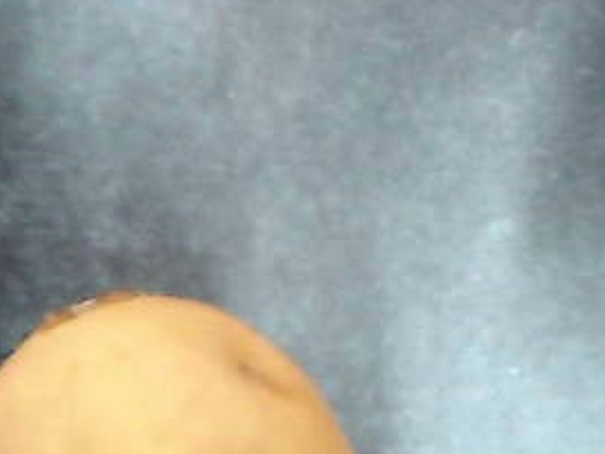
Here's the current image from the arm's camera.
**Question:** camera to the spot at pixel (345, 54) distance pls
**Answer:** It's 19.3 cm away.

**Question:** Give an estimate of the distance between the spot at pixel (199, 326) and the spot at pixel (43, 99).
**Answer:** 7.0 cm or so.

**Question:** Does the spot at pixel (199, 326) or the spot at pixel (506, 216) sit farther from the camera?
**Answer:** That's the spot at pixel (506, 216).

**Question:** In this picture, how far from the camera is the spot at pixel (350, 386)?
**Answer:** The depth is 19.2 cm.

